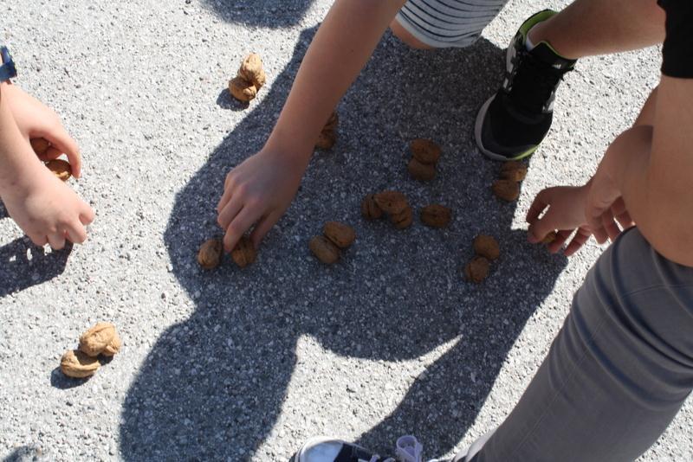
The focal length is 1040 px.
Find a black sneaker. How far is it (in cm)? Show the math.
Pixel: (522, 98)
Endpoints: (498, 158), (553, 11)
Size in pixels = √((553 − 498)² + (158 − 11)²) = 157 px
Physical size ≈ 20.0 cm
Distance = focal length × physical size / size in pixels = 1040 × 20.0 / 157 = 132.5 cm
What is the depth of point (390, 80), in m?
1.38
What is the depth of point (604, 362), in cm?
97.6
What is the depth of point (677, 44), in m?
0.90
